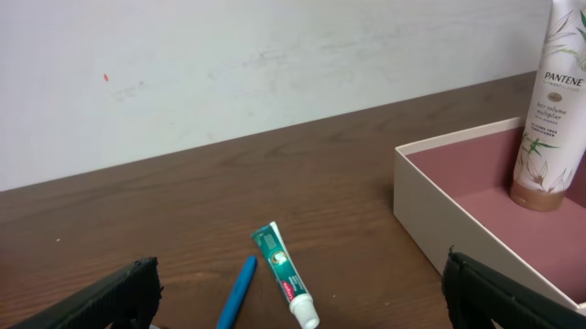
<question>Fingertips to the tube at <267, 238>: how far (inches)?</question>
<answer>9.6 in.</answer>
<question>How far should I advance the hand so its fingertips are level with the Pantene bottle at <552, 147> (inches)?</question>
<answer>7.5 in.</answer>
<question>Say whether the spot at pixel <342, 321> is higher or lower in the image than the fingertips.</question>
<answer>Lower.</answer>
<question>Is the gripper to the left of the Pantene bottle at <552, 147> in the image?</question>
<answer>Yes.</answer>
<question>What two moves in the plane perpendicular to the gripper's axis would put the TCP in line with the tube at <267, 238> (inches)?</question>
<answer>Left by 1.2 in, down by 5.8 in.</answer>
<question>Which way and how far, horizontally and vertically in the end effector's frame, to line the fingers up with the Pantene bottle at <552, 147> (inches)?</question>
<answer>Right by 9.7 in, down by 1.4 in.</answer>
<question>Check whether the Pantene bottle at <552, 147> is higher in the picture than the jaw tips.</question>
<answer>Yes.</answer>
